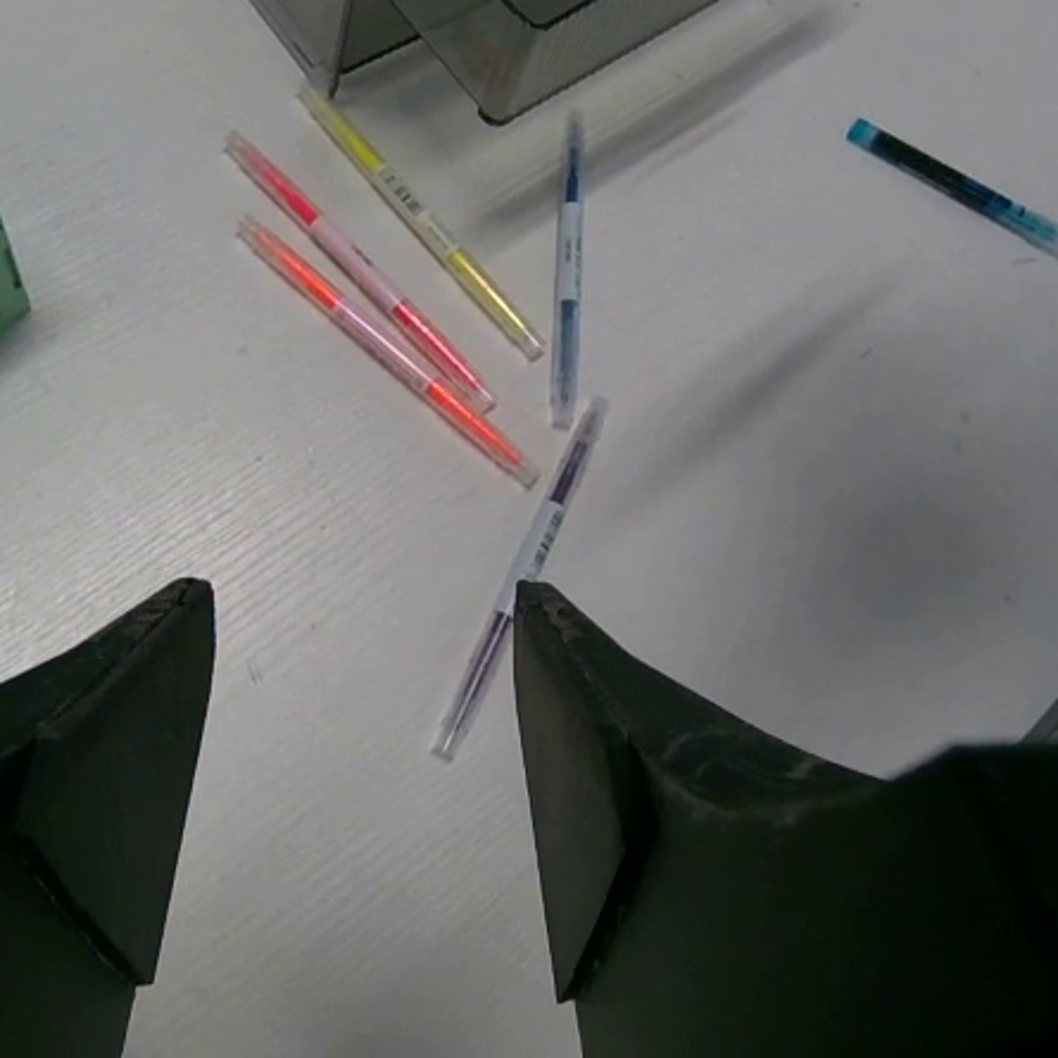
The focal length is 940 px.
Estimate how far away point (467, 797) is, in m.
0.32
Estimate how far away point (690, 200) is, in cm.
42.3
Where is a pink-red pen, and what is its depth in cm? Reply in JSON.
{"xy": [381, 291], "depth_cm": 37.1}
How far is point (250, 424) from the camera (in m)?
0.35
